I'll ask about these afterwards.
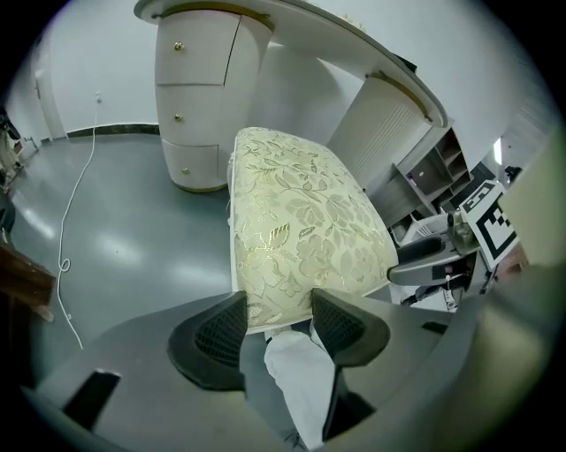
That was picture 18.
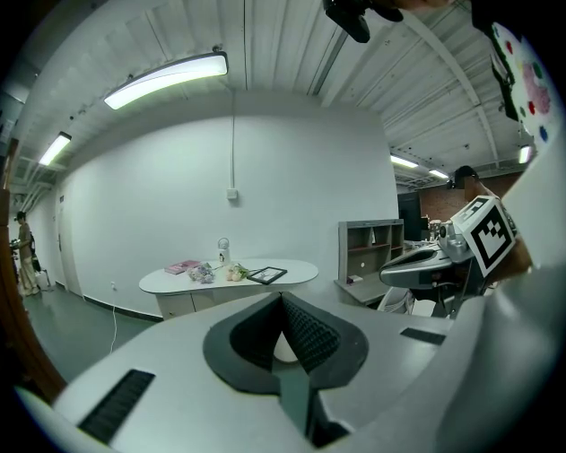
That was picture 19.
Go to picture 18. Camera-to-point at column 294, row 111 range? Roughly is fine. Approx. 70 centimetres.
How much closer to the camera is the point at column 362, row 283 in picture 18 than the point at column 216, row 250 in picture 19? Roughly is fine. 102 centimetres.
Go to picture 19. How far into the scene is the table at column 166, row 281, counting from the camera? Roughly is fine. Approx. 64 centimetres.
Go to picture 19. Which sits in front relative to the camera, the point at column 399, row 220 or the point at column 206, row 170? The point at column 206, row 170.
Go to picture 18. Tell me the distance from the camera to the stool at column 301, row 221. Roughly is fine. Approx. 12 centimetres.
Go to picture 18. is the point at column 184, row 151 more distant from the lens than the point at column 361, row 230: Yes.
